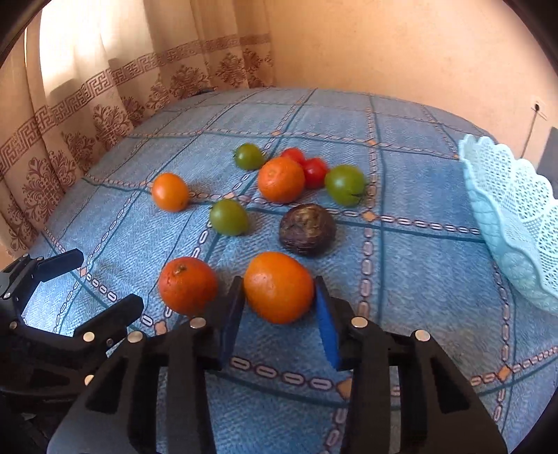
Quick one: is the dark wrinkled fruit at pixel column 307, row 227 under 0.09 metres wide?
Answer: Yes
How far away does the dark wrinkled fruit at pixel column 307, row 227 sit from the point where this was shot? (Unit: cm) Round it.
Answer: I'd estimate 14 centimetres.
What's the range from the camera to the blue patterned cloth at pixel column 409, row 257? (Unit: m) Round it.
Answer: 0.13 metres or so.
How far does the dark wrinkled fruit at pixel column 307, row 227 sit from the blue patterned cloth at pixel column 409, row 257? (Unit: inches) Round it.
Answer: Looks like 3 inches.
